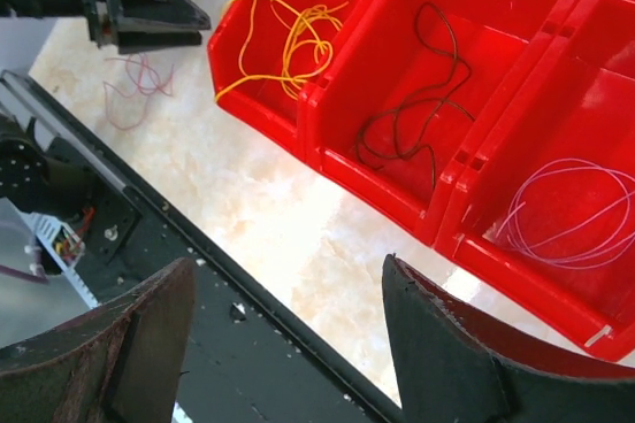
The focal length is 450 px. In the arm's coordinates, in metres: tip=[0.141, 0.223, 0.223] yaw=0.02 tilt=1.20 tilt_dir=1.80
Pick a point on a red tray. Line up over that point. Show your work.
Red tray: at (503, 5)
Going straight down, the gripper lands at: (425, 303)
Offset right in the image: about 0.077 m
Offset up in the image: about 0.194 m
Image right, in the arm's axes = (cos(yaw), sin(yaw)) = (cos(0.02), sin(0.02)) = (1.000, 0.020)
Image up, in the arm's axes = (-sin(yaw), cos(yaw)) = (-0.020, 1.000)
Move = offset right * image right + offset up * image up = 0.077 * (1.000, 0.020) + 0.194 * (-0.020, 1.000) = (0.073, 0.196) m
New position = tip + move = (0.141, 0.223) + (0.073, 0.196) = (0.214, 0.419) m
Distance to move = sqrt(0.073^2 + 0.196^2) = 0.209 m
Already lined up (within 0.02 m)? 0.209 >= 0.02, so no
